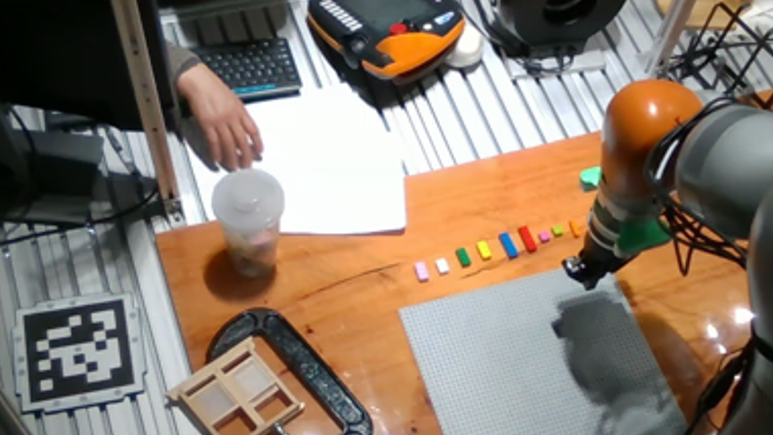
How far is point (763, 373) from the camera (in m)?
0.883
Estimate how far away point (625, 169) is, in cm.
113.3
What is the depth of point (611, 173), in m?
1.172
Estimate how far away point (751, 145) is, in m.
0.910
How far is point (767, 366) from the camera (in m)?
0.871
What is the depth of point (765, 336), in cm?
84.3
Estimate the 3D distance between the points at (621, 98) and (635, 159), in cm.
7.5
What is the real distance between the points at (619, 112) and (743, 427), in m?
0.409
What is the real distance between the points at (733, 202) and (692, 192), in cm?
5.9
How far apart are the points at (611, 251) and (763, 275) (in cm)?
53.6
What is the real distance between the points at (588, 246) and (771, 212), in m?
0.578
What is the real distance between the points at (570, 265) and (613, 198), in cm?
19.0
